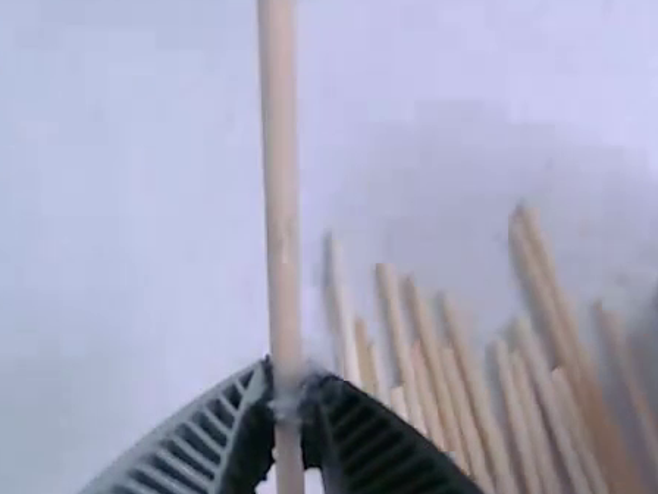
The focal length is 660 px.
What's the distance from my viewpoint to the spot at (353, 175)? approximately 284 mm
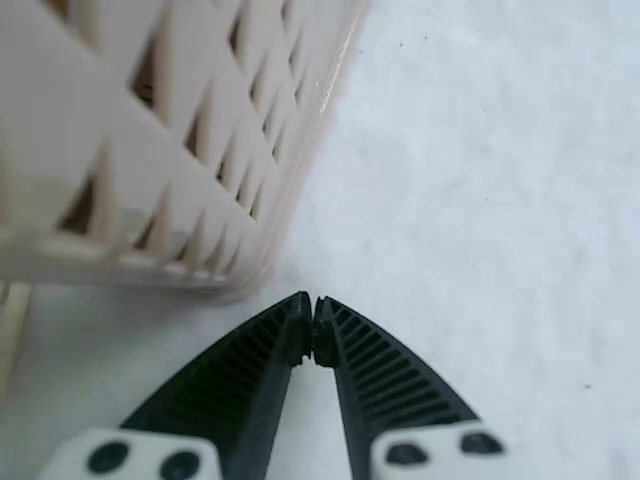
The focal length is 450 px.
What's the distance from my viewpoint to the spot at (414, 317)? approximately 137 mm
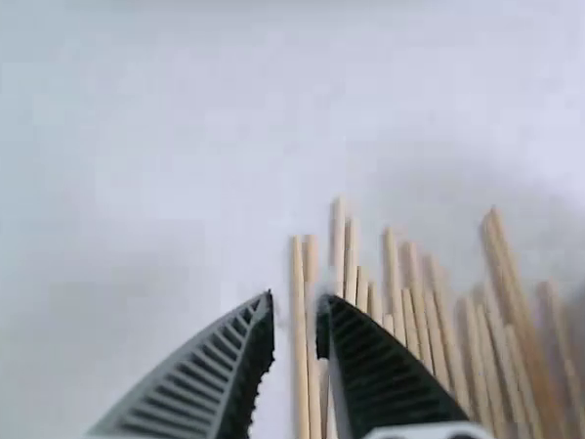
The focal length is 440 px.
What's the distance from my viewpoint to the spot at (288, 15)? approximately 342 mm
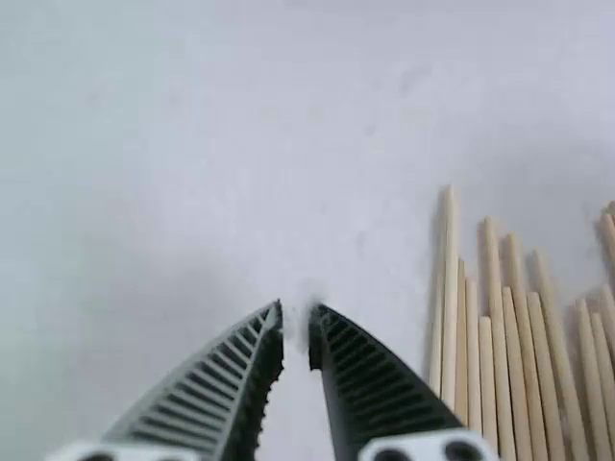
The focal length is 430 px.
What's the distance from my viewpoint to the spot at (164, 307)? approximately 225 mm
